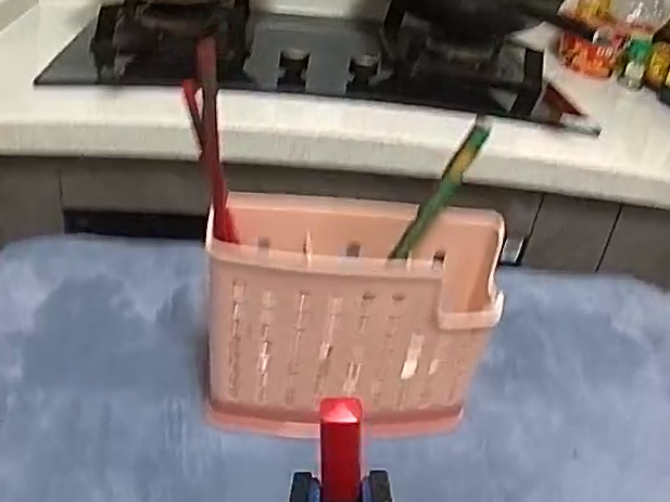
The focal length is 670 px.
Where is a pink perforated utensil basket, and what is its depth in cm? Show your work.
Pixel: (316, 314)
Endpoints: (208, 312), (497, 321)
Size in the image = sqrt((497 - 208)^2 + (321 - 312)^2) = 289 px
Actual size ≈ 18.1 cm
Depth = focal length * actual size / size in the image = 670 * 18.1 / 289 = 42.0 cm
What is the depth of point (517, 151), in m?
0.774
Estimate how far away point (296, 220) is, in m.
0.426
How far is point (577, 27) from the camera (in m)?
0.690
